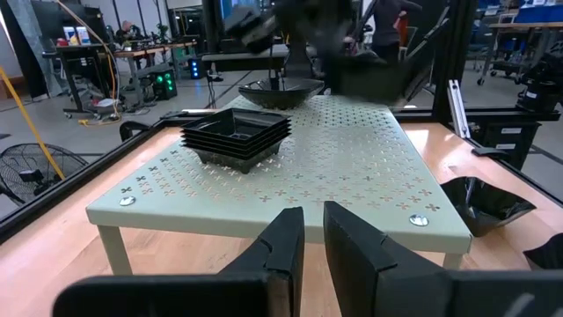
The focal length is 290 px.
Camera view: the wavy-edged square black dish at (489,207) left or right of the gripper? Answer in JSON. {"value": "right"}
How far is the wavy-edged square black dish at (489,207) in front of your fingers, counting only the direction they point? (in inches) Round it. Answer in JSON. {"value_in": 9}
